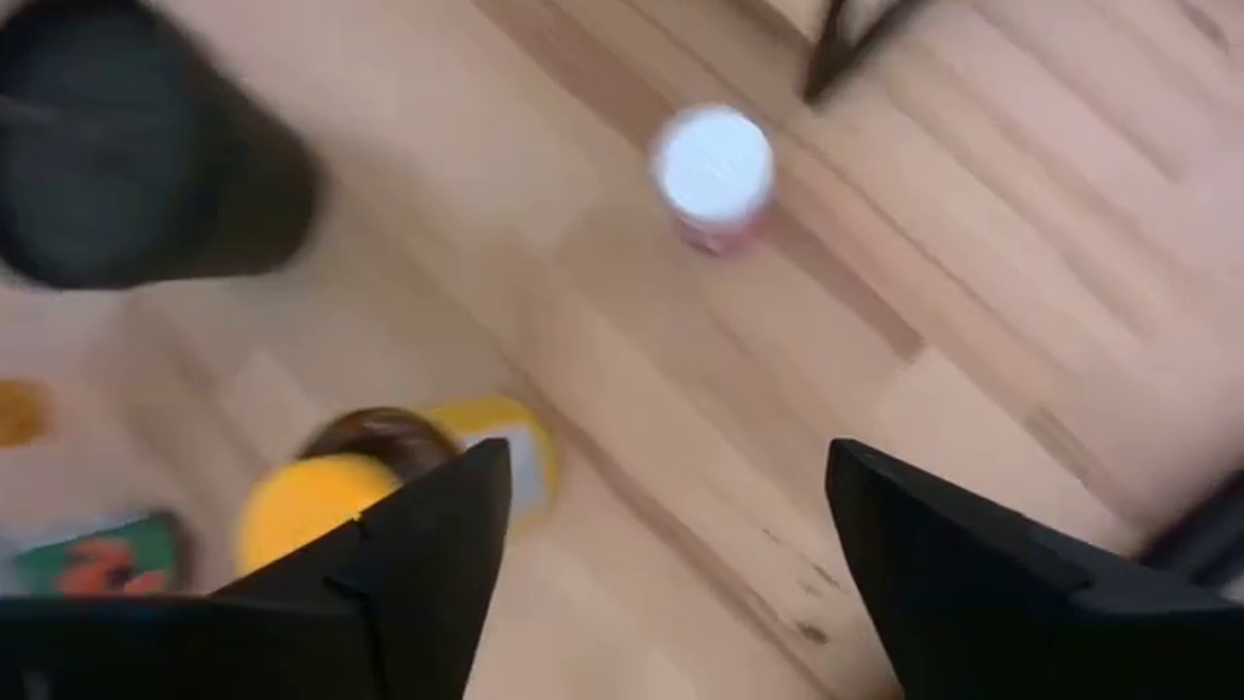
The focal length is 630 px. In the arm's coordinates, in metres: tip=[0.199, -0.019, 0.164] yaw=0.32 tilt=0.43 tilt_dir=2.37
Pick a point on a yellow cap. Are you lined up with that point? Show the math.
Yellow cap: pixel (317, 492)
Going straight down, the gripper lands at: (726, 400)
Offset right in the image ≈ -0.106 m
Offset up in the image ≈ -0.020 m
Image right, in the arm's axes = (cos(yaw), sin(yaw)) = (cos(0.32), sin(0.32)) = (0.949, 0.315)
Image up, in the arm's axes = (-sin(yaw), cos(yaw)) = (-0.315, 0.949)
Move = offset right × image right + offset up × image up = -0.106 × (0.949, 0.315) + (-0.020) × (-0.315, 0.949) = (-0.094, -0.052) m
Target = tip + move = (0.199, -0.019) + (-0.094, -0.052) = (0.105, -0.071) m
Distance to move = √((-0.094)² + (-0.052)²) = 0.107 m
Lined up (within 0.02 m)? 0.107 ≥ 0.02, so no
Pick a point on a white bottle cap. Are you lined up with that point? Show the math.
White bottle cap: pixel (710, 154)
Going straight down, the gripper lands at: (726, 400)
Offset right in the image ≈ -0.002 m
Offset up in the image ≈ 0.087 m
Image right, in the arm's axes = (cos(yaw), sin(yaw)) = (cos(0.32), sin(0.32)) = (0.949, 0.315)
Image up, in the arm's axes = (-sin(yaw), cos(yaw)) = (-0.315, 0.949)
Move = offset right × image right + offset up × image up = -0.002 × (0.949, 0.315) + 0.087 × (-0.315, 0.949) = (-0.029, 0.082) m
Target = tip + move = (0.199, -0.019) + (-0.029, 0.082) = (0.170, 0.063) m
Distance to move = √((-0.029)² + 0.082²) = 0.087 m
Lined up (within 0.02 m)? 0.087 ≥ 0.02, so no
